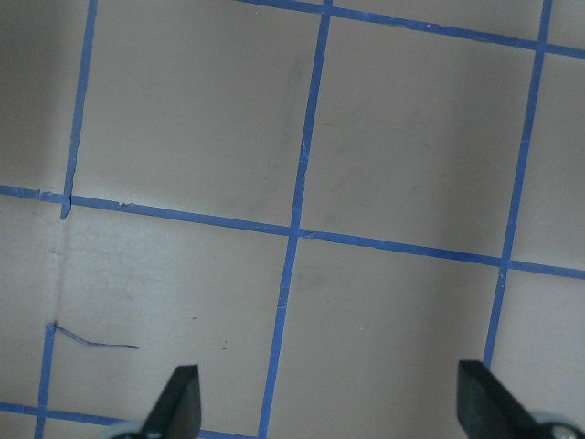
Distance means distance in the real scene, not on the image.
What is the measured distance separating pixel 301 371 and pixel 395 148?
0.27m

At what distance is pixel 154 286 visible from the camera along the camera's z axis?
18.25 inches

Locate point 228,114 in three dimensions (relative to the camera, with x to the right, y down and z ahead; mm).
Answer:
(-70, -112, 454)

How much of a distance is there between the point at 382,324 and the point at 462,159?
0.20 meters

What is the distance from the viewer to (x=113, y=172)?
1.491 feet

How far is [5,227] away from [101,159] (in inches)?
5.04

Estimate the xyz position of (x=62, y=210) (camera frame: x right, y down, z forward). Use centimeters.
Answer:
(-24.9, -0.9, 45.5)

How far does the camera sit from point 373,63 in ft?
1.49

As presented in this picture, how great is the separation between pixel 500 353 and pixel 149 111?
1.544 ft

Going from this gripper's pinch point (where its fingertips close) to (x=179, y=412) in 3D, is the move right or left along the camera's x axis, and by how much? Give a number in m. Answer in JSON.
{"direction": "left", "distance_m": 0.044}

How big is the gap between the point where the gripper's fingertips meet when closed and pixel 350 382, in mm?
344

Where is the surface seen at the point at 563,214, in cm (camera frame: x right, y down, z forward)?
(30.0, -0.6, 47.2)

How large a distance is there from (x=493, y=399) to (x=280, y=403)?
0.40m

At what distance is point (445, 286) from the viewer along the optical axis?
18.63 inches

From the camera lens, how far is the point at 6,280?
458mm

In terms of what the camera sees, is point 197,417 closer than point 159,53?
Yes

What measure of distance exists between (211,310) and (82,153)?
0.714 feet

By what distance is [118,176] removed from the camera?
455mm

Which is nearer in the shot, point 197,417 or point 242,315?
point 197,417

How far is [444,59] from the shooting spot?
1.500ft

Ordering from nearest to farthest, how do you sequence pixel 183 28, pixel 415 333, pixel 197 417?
pixel 197 417
pixel 183 28
pixel 415 333

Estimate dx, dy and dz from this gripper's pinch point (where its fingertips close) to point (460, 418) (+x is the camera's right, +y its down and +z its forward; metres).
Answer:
(0.044, 0.009, -0.017)

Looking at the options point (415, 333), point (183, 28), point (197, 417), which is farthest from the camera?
point (415, 333)

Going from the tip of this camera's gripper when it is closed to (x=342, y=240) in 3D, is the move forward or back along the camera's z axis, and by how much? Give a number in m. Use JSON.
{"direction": "forward", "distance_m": 0.306}

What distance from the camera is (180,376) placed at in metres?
0.14

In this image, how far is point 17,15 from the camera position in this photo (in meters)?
0.44

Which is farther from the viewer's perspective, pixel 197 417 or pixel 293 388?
pixel 293 388
